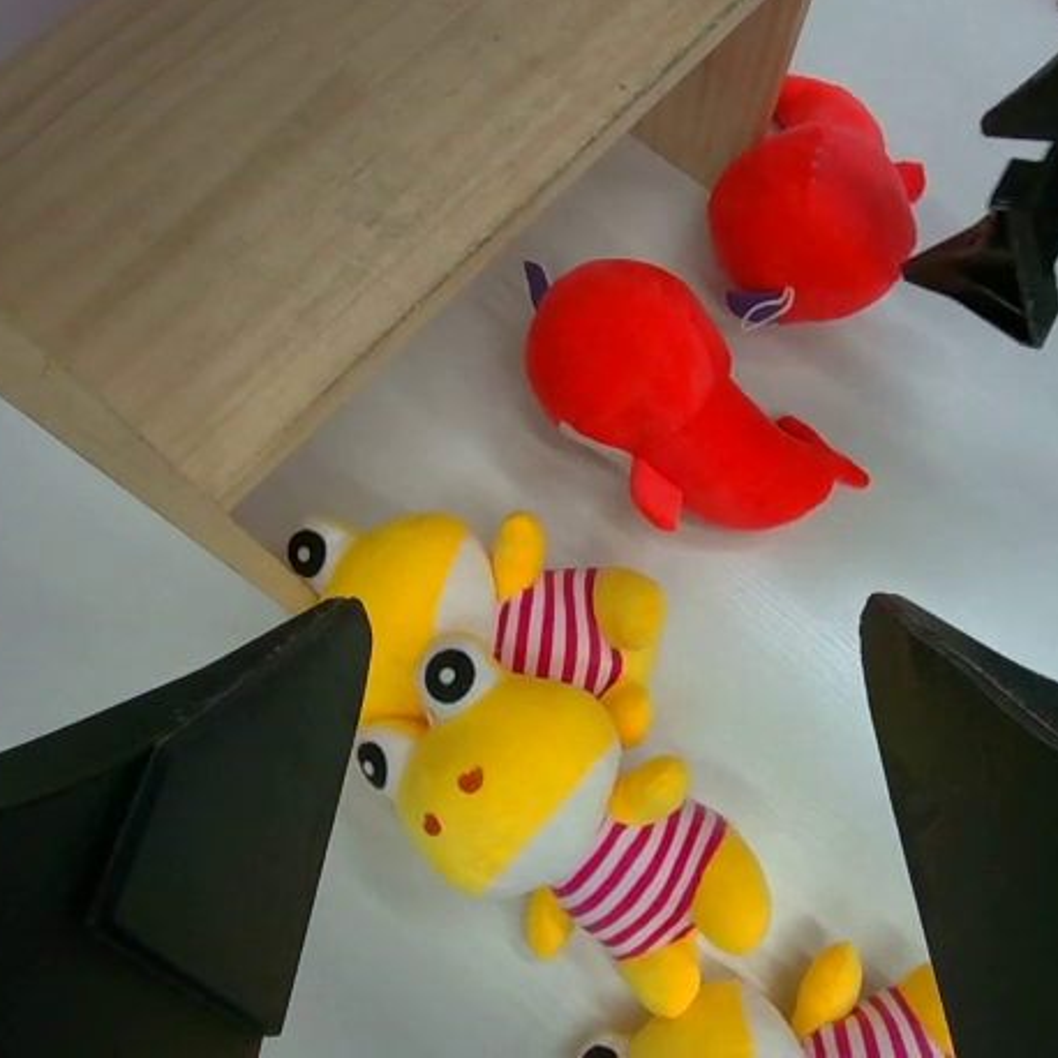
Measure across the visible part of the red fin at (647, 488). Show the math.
Real span ~ 3.5 cm
Opposite edges: (632, 472), (677, 518)
Span in the image = sqrt((677 - 632)**2 + (518 - 472)**2) = 64 px
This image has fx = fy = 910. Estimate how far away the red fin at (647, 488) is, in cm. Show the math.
Distance from the camera = focal length * real span / span in the image = 910 * 3.5 / 64 = 49.8 cm
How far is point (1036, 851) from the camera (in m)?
0.087
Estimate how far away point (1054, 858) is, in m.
0.083
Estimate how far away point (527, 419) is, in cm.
55.6
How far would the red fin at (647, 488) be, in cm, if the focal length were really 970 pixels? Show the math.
Distance from the camera = focal length * real span / span in the image = 970 * 3.5 / 64 = 53.0 cm
